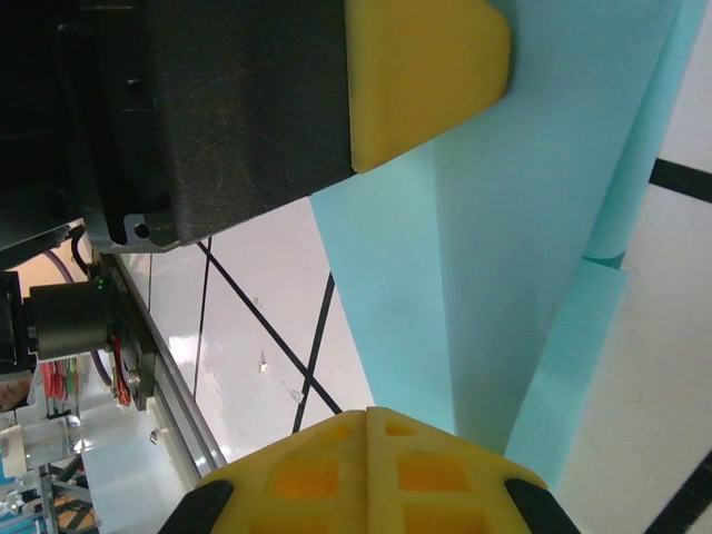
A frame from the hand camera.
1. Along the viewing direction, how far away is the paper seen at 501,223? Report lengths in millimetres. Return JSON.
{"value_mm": 93}
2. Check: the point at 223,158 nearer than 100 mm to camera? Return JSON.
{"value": true}
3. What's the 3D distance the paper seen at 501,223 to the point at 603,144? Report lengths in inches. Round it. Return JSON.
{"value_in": 1}
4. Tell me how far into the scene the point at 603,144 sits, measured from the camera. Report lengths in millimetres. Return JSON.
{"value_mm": 75}
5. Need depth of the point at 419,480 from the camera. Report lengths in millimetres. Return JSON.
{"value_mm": 72}
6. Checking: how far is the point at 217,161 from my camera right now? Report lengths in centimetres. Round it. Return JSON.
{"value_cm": 7}
